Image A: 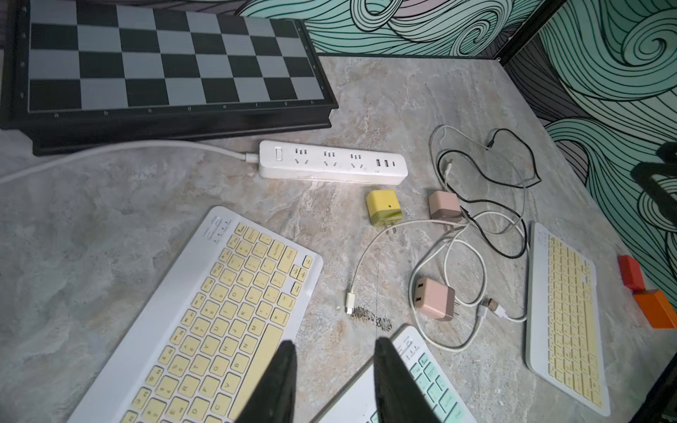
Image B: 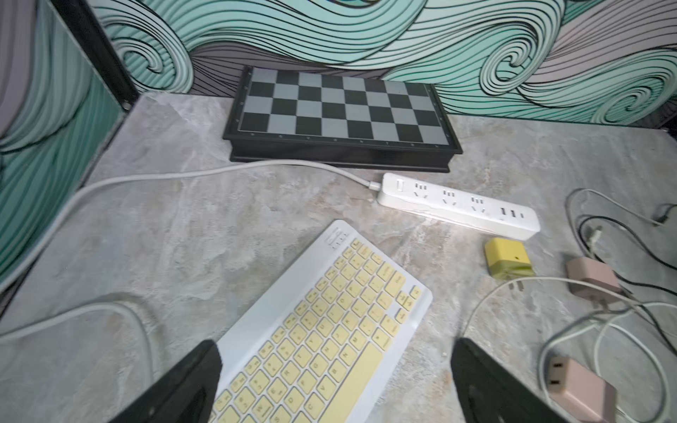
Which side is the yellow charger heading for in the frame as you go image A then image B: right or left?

right

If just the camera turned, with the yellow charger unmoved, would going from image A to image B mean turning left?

yes

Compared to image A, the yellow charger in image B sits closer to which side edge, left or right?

right

